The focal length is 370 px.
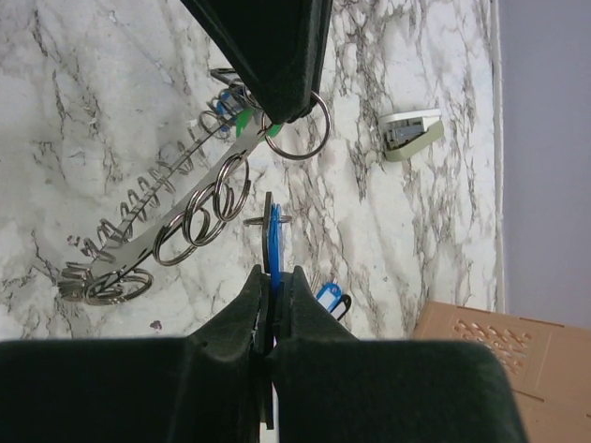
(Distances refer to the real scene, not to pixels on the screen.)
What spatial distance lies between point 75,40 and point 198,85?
9.3 cm

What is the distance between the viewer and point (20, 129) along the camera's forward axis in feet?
0.808

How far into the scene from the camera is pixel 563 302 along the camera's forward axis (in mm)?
580

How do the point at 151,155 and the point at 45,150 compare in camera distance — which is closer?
the point at 45,150

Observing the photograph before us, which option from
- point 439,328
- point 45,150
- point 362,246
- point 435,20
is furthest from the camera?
point 435,20

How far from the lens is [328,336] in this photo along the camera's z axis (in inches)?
3.05

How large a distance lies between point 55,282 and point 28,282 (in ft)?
0.051

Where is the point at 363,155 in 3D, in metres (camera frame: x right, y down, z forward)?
(0.081, -0.079, 0.436)

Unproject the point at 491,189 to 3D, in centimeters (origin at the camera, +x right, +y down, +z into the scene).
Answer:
(33.0, -5.4, 61.3)

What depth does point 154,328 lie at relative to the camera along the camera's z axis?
295mm

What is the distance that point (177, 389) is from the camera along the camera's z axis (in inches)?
1.41

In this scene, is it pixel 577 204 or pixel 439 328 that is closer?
pixel 439 328

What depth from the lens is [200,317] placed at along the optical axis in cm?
31.7

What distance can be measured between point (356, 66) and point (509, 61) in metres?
0.385

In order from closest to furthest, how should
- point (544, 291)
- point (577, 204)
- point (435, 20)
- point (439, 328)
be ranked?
1. point (439, 328)
2. point (435, 20)
3. point (577, 204)
4. point (544, 291)

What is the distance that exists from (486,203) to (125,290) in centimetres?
55.8

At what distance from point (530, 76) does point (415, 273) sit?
0.413 m

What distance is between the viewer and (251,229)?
1.139ft

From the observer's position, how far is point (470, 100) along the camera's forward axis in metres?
0.579

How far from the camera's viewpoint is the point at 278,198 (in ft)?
1.198

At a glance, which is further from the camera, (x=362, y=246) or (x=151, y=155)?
(x=362, y=246)

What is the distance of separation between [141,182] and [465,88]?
50.9 centimetres

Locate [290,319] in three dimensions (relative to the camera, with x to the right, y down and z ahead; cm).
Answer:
(-0.1, 2.4, 8.8)
